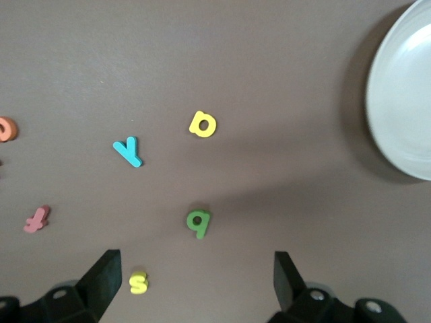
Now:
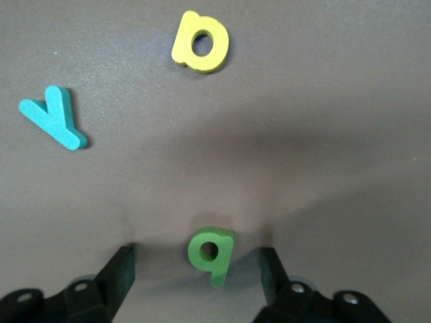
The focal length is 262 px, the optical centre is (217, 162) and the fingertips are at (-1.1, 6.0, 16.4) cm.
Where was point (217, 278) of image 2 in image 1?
[199, 234]
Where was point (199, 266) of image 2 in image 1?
[191, 227]
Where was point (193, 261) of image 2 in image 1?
[189, 225]
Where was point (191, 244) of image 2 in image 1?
[188, 217]
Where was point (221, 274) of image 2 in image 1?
[202, 233]
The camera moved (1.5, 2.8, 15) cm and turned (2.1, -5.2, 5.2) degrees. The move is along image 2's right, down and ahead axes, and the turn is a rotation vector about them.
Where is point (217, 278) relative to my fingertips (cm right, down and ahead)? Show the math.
In image 1: (199, 234)
Lens distortion: small
Without the rotation = (199, 234) rotated by (-2.1, 5.2, -5.2) degrees = (230, 245)
Shift in y = 245 - 278 = -33 px
Pixels from centre = 245 - 162 = 83 px
Depth = (focal length * move down - pixels from centre * move ahead) / shift = (262 * 2.8 - 83 * 15) / (-33) = (733.6 - 1245) / (-33) = -511.4 / (-33) = 15.5 cm
Right of the camera = (x - centre x) * depth / focal length = (217 - 217) * 15.5 / 262 = 0.0 cm
Down from the camera = (y - centre y) * depth / focal length = (278 - 162) * 15.5 / 262 = 6.9 cm
Offset = (right, down, depth) - fingertips = (0.0, 6.9, 15.5) - (-1.1, 6.0, 16.4) = (1.1, 0.9, -0.9) cm
Is that point where the fingertips would close? yes
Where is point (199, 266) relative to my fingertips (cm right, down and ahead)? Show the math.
In image 1: (191, 227)
Lens distortion: small
Without the rotation = (191, 227) rotated by (-2.1, 5.2, -5.2) degrees = (221, 238)
Shift in y = 238 - 266 = -28 px
Pixels from centre = 238 - 162 = 76 px
Depth = (focal length * move down - pixels from centre * move ahead) / shift = (262 * 2.8 - 76 * 15) / (-28) = (733.6 - 1140) / (-28) = -406.4 / (-28) = 14.5 cm
Right of the camera = (x - centre x) * depth / focal length = (199 - 217) * 14.5 / 262 = -1.0 cm
Down from the camera = (y - centre y) * depth / focal length = (266 - 162) * 14.5 / 262 = 5.8 cm
Offset = (right, down, depth) - fingertips = (-1.0, 5.8, 14.5) - (-1.1, 6.0, 16.4) = (0.1, -0.2, -1.9) cm
Is that point where the fingertips would close? yes
